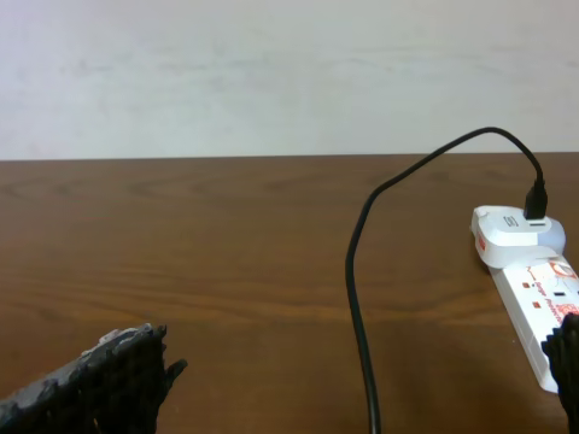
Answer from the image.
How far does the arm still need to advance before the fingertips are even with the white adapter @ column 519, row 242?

Approximately 21.8 centimetres.

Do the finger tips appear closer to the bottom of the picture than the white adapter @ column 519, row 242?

Yes.

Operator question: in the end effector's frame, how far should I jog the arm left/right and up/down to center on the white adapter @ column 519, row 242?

Right 14.2 centimetres; down 8.6 centimetres.

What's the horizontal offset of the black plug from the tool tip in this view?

Right 15.9 centimetres.

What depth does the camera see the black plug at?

Approximately 33.4 centimetres.

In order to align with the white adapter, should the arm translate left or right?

Right.

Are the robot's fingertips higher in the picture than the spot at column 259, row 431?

Yes.

